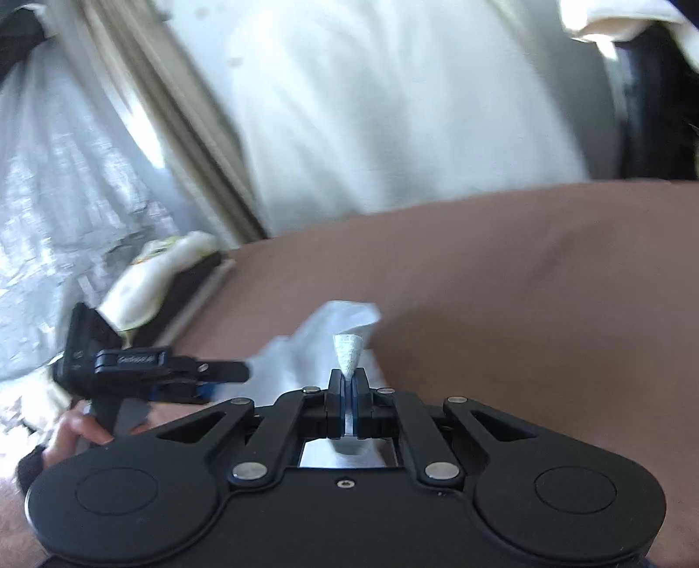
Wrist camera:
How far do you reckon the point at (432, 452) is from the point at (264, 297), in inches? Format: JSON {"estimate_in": 16.3}
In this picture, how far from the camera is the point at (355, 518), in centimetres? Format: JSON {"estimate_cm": 4.6}
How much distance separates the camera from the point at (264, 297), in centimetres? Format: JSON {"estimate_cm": 45.4}
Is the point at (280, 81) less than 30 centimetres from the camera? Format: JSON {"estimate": false}
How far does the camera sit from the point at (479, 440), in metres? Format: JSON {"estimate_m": 0.066}
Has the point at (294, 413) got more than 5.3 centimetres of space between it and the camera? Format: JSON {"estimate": true}
